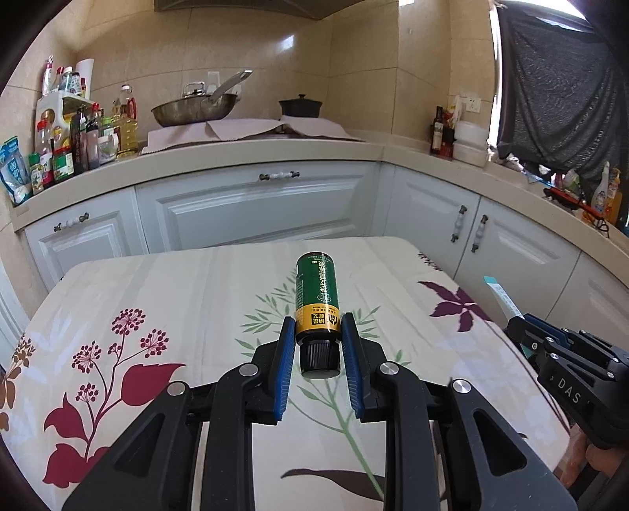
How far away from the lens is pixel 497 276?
0.553 metres

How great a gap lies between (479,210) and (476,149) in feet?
1.643

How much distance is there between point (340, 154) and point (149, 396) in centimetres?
74.1

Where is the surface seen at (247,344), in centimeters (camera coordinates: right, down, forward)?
(-7.7, 8.7, 24.3)

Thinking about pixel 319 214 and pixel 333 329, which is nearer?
pixel 333 329

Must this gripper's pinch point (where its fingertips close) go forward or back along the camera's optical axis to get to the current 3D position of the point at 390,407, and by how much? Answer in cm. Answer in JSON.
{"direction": "back", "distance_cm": 6.8}

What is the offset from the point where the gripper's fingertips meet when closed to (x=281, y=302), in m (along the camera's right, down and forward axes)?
(-0.047, 0.014, 0.178)

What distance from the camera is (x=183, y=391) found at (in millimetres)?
61

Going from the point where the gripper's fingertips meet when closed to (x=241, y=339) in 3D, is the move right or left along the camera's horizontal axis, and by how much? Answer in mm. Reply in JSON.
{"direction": "left", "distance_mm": 84}

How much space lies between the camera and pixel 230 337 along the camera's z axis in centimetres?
24.9

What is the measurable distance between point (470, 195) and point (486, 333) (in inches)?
18.37

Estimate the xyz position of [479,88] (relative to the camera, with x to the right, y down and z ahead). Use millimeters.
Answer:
(804, -877, 751)

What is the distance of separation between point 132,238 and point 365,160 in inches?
29.70

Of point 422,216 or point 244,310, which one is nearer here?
point 244,310

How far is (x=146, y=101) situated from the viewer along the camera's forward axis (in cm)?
65.1

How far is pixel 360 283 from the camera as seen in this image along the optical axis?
0.353 metres

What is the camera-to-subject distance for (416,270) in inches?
15.54

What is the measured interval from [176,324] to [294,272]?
190 millimetres

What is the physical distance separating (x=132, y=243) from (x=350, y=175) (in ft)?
2.289

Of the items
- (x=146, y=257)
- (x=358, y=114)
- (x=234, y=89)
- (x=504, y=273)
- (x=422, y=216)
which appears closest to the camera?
(x=146, y=257)

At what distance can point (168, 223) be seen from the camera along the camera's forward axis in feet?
1.741

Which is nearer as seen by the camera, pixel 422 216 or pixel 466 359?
pixel 466 359

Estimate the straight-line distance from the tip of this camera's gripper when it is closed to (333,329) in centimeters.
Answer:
2.2

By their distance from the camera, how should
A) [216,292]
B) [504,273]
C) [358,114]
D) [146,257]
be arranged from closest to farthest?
[216,292] < [146,257] < [504,273] < [358,114]

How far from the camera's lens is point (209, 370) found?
208 mm

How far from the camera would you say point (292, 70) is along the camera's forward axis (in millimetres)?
920

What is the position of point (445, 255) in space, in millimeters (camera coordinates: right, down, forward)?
(409, -27, 699)
